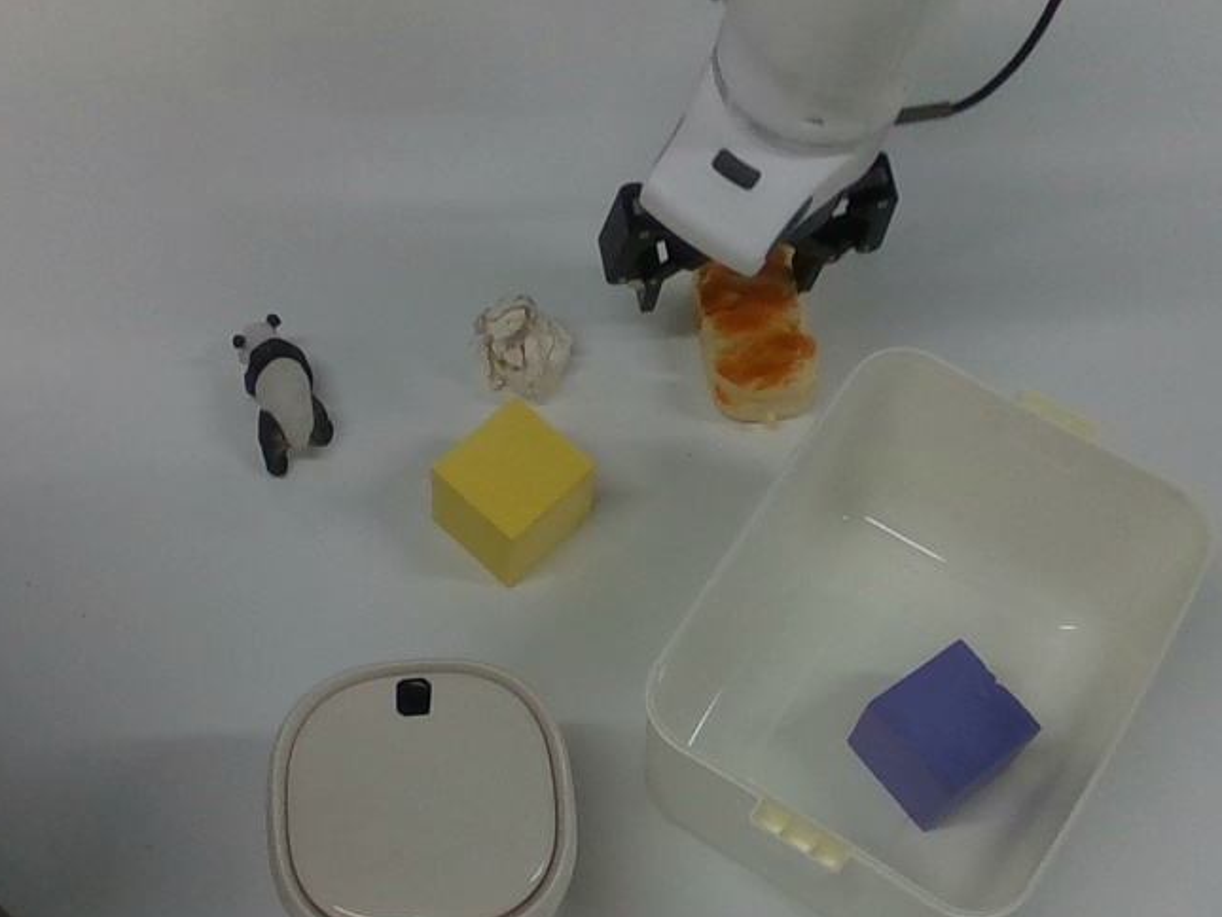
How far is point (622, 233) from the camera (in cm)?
86.6
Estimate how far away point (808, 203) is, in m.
0.75
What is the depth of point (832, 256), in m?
0.91
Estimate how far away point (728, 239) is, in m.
0.74
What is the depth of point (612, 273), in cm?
88.9
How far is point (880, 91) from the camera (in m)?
0.70
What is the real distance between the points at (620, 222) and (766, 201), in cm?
14.0
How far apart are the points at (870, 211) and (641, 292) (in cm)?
13.3
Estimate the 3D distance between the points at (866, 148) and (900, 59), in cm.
7.1
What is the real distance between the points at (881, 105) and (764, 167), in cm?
5.6
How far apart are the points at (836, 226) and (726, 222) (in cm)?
19.0
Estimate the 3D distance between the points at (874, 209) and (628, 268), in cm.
13.0
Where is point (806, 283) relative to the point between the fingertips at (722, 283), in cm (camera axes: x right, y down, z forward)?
4.6, 0.1, -0.4
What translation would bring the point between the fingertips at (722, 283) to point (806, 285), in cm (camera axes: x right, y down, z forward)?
4.6, 0.2, -0.4
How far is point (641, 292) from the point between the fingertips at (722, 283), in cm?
5.3
